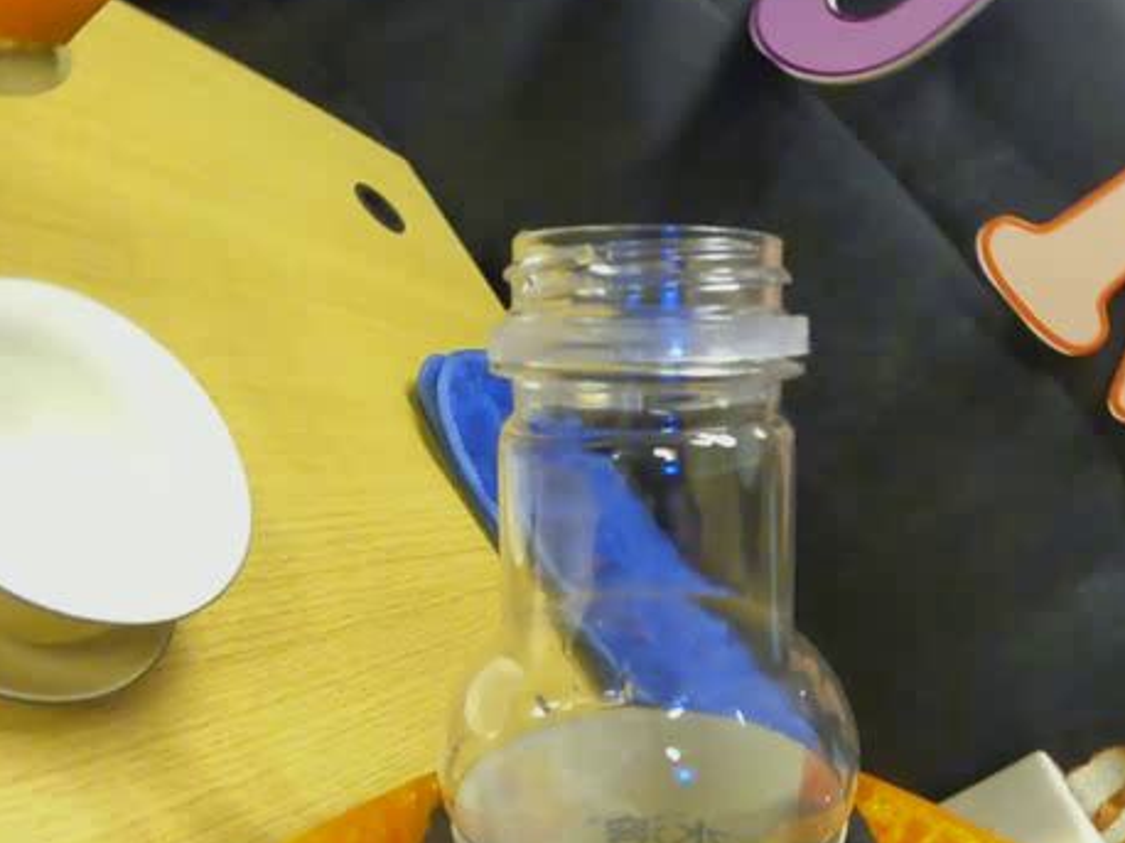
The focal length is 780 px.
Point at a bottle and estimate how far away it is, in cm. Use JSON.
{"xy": [654, 738], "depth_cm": 9.1}
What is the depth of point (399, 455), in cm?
36.4
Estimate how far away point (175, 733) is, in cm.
16.3
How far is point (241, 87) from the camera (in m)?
0.500
